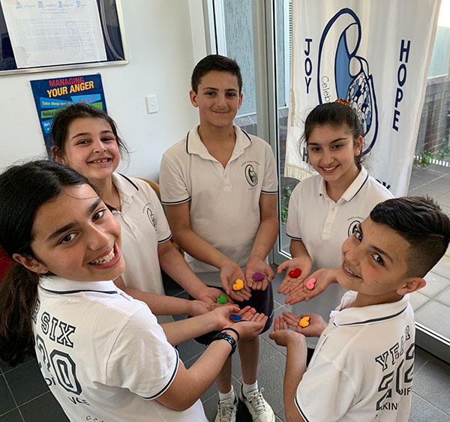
how far away is the navy blue shorts at x=253, y=302 from the black wristwatch at x=225, y=338
Answer in a sentence. -> The vector from the black wristwatch at x=225, y=338 to the navy blue shorts at x=253, y=302 has a length of 32 centimeters.
If I drew a straight line from the girl wearing white polo shirt at x=328, y=205 to the white polo shirt at x=329, y=228, how long would it be? Answer in a sentence. -> The distance from the girl wearing white polo shirt at x=328, y=205 to the white polo shirt at x=329, y=228 is 7 centimeters.
Report the depth value at pixel x=153, y=285. Answer in a sentence. -> The camera depth at pixel x=153, y=285 is 151 centimeters.
Tell me the distance between pixel x=275, y=360 and pixel x=253, y=285. Answer in a sentence. -> Measured in 3D, the distance from pixel x=275, y=360 to pixel x=253, y=285 is 64 centimeters.
Give the range difference of the navy blue shorts at x=253, y=302 relative to the black wristwatch at x=225, y=338. Answer in a sentence. -> Compared with the black wristwatch at x=225, y=338, the navy blue shorts at x=253, y=302 are farther from the lens by 31 centimeters.
Please report the distance between the lens and the girl wearing white polo shirt at x=328, y=205. Answer in a sentence. -> The distance from the camera to the girl wearing white polo shirt at x=328, y=205 is 153 centimeters.
